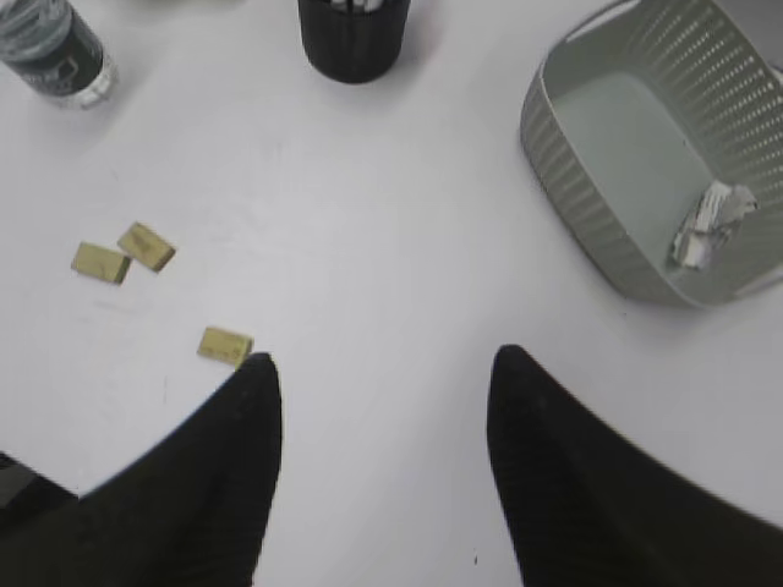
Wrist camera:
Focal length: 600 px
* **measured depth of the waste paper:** 45.2 cm.
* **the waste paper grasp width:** 3.3 cm.
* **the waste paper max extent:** 7.8 cm.
